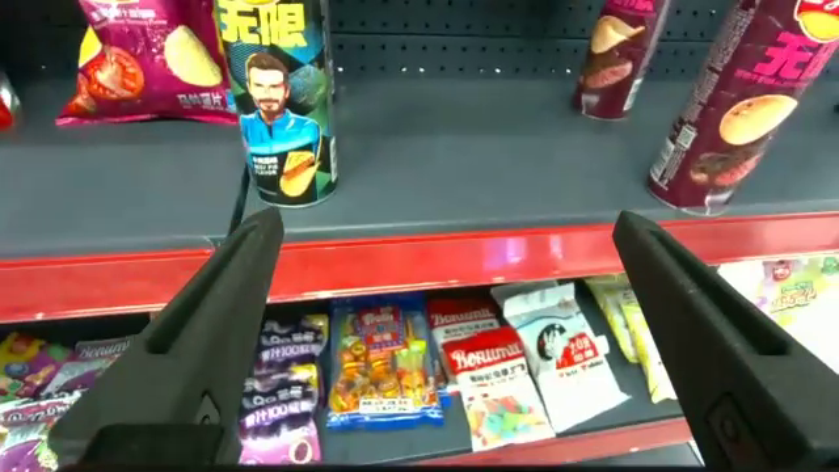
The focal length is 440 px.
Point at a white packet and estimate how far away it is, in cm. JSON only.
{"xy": [581, 392], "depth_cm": 66.8}
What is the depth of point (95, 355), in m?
0.65
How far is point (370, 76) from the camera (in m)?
0.53
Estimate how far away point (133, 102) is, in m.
0.39
